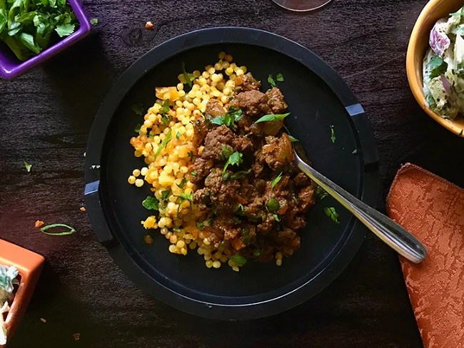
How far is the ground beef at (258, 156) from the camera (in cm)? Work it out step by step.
Edges: (237, 78), (298, 247)
Physical span across the view ~ 15.9 cm
Span in the image = sqrt((298 - 237)**2 + (247 - 78)**2) = 180 px
Focal length ~ 430 px
Distance from the camera = focal length * physical span / span in the image = 430 * 15.9 / 180 = 38.0 cm
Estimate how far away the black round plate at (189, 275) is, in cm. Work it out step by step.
Edges: (84, 172), (377, 172)
Physical span across the view ~ 28.0 cm
Span in the image = 377 - 84 = 293 px
Distance from the camera = focal length * physical span / span in the image = 430 * 28.0 / 293 = 41.1 cm
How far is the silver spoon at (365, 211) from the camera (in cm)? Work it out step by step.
Edges: (294, 157), (424, 257)
Physical span across the view ~ 14.9 cm
Span in the image = sqrt((424 - 294)**2 + (257 - 157)**2) = 164 px
Distance from the camera = focal length * physical span / span in the image = 430 * 14.9 / 164 = 39.1 cm
